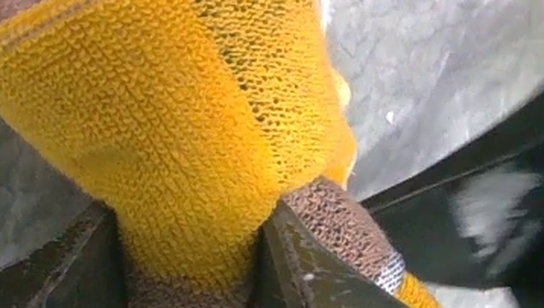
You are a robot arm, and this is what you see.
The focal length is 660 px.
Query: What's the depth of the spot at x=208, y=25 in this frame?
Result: around 11.0 cm
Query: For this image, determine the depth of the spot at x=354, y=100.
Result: around 23.6 cm
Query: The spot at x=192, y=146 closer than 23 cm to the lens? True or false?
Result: true
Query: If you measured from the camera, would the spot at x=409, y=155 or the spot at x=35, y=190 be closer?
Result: the spot at x=35, y=190
